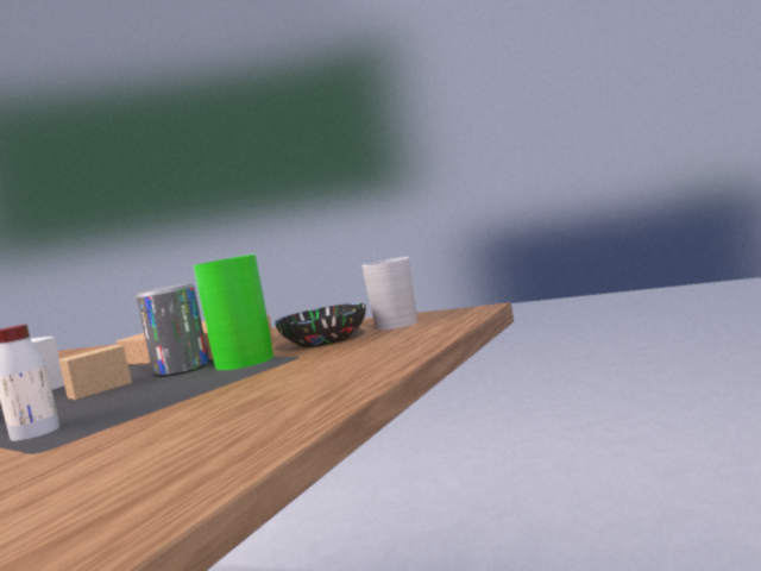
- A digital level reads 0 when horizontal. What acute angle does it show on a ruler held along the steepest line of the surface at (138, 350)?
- 90°.
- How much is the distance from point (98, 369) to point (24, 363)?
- 181 mm.
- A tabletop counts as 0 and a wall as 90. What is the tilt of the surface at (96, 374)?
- 90°.
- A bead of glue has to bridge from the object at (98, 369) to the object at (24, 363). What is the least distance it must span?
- 113 mm.
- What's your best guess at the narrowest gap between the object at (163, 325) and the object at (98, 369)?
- 28 mm.
